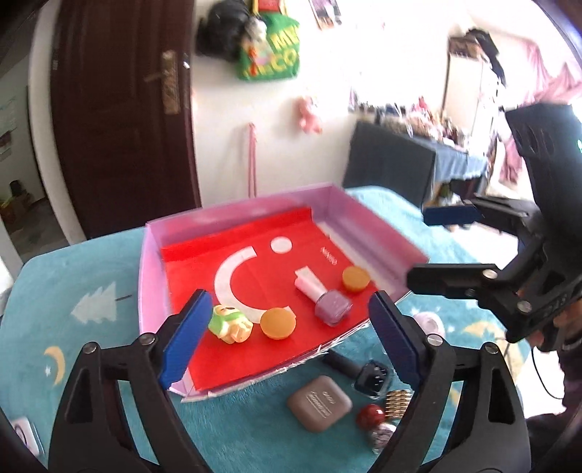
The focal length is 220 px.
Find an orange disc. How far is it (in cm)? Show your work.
Position in the image: (278, 323)
Opposite edges: (259, 325), (296, 322)
Span in the image = sqrt((296 - 259)**2 + (325 - 322)**2) = 37 px
Real span ~ 3.8 cm
Distance from the camera = focal length * real span / span in the image = 220 * 3.8 / 37 = 22.6 cm
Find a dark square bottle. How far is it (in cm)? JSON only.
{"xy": [370, 374], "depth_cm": 17.3}
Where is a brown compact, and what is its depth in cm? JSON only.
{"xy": [320, 403], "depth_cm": 15.3}
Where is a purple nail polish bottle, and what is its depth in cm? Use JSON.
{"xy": [329, 303], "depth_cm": 24.2}
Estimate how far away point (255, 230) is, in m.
0.350
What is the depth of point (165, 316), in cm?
22.0
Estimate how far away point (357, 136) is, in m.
1.443
